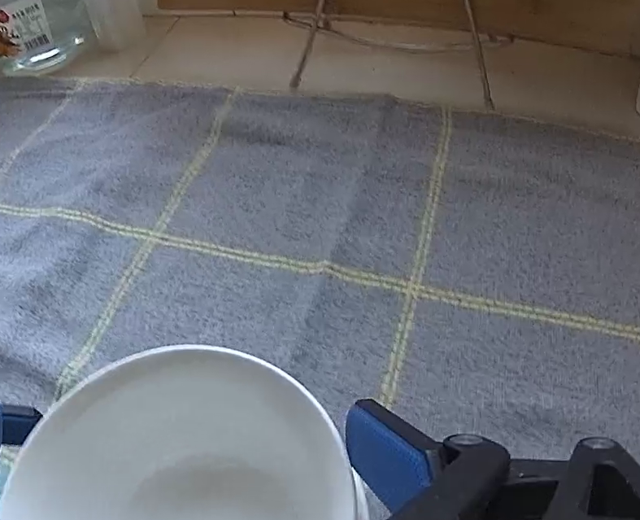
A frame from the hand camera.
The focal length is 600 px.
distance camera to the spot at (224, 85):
449 millimetres
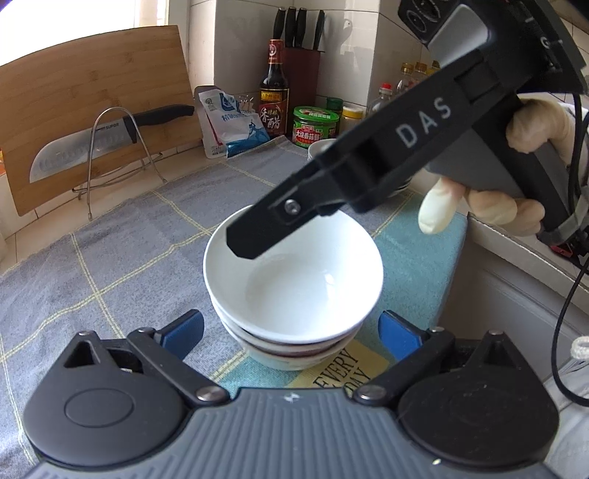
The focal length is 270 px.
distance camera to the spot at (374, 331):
235 millimetres
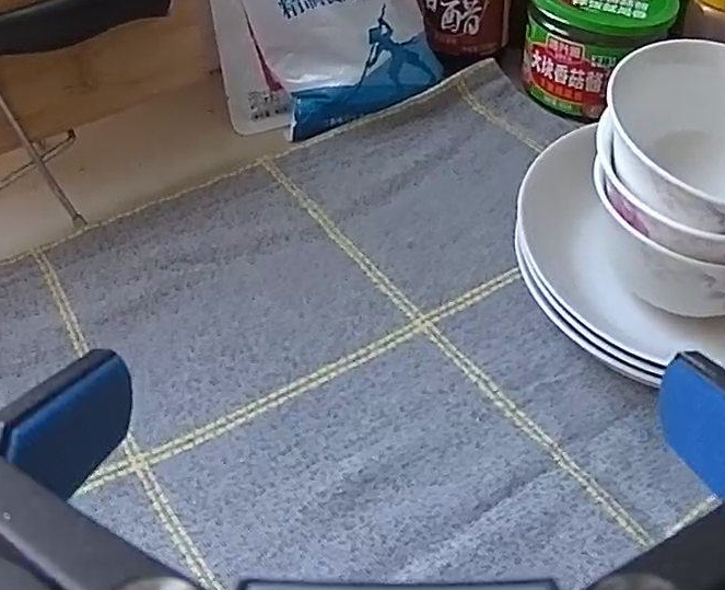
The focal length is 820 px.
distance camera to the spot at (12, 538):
72 millimetres
